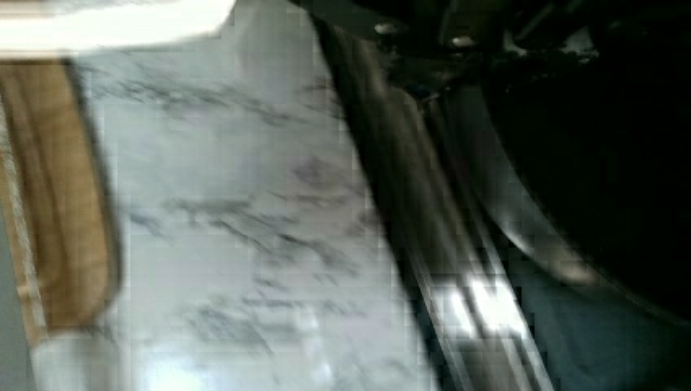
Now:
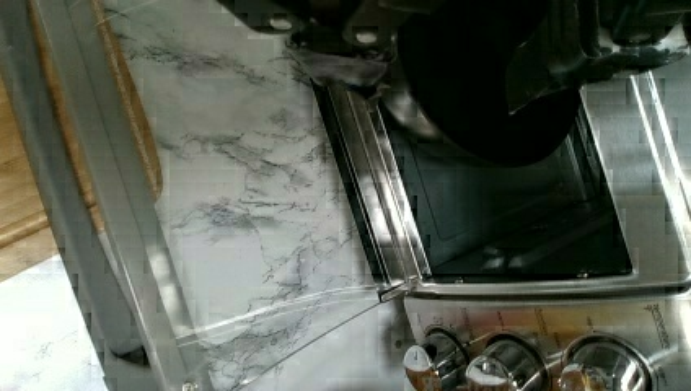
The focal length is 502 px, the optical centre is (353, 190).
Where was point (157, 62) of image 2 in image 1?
[133, 101]
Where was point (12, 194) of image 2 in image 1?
out of view
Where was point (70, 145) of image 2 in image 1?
out of view
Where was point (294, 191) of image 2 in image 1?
[329, 282]
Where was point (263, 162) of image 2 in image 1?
[282, 237]
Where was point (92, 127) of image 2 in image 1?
out of view
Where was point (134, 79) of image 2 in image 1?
[97, 125]
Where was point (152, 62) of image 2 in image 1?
[127, 101]
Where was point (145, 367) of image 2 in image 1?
out of view
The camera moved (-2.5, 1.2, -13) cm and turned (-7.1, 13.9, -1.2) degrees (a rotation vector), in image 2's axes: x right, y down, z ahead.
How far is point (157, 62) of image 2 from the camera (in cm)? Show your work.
In image 1: (133, 101)
Lens distortion: small
With the camera's turn undone = (133, 101) rotated by (7.1, -13.9, 1.2) degrees = (-42, 8)
Disparity in x = -42 - 157 = -199 px
Pixels from centre = -42 - 353 = -395 px
Depth = (focal length × move right - pixels from centre × move ahead) / disparity = (502 × (-2.5) - (-395) × (-13)) / (-199) = (-1255 - 5135) / (-199) = -6390 / (-199) = 32.1 cm
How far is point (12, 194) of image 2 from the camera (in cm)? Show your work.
In image 1: out of view, so can't triangulate
Depth ≈ 26.2 cm
